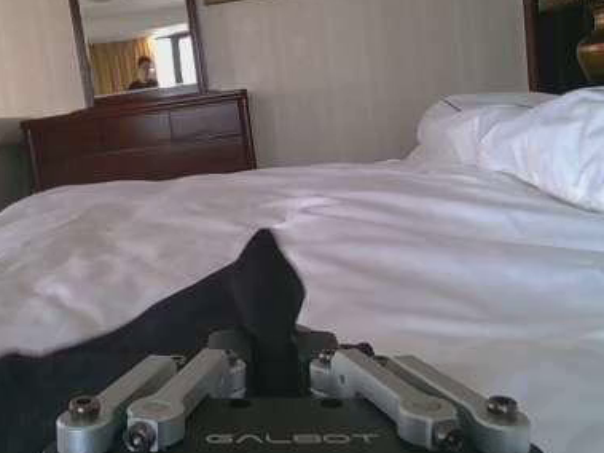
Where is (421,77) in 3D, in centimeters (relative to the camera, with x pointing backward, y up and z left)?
(-357.3, 84.2, -66.9)

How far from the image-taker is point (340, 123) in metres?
3.600

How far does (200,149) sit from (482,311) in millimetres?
2725

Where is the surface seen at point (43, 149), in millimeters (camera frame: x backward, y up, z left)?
(-3075, 395, 1320)

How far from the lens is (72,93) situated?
3.483 metres

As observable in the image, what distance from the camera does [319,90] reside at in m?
3.559

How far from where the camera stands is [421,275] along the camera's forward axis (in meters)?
0.584

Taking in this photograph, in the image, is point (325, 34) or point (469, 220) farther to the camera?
point (325, 34)

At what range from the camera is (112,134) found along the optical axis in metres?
3.078

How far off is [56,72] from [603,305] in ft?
11.554

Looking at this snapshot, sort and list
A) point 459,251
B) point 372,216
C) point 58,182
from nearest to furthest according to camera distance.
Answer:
point 459,251 → point 372,216 → point 58,182

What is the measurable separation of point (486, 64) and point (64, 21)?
94.59 inches

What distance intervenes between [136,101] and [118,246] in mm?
2411

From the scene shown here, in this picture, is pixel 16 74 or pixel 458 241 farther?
pixel 16 74

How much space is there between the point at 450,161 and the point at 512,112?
10.09 inches

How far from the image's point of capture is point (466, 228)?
0.722 metres

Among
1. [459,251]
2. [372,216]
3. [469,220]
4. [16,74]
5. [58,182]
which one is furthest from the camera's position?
[16,74]

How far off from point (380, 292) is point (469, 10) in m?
3.321

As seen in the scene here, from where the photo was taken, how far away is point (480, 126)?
1152 millimetres

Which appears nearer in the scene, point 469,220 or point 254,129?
point 469,220

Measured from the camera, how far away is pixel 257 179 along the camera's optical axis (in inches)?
54.46

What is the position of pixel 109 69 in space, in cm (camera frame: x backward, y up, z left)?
(-342.9, 89.2, 109.3)

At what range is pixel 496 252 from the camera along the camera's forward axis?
60.4 centimetres
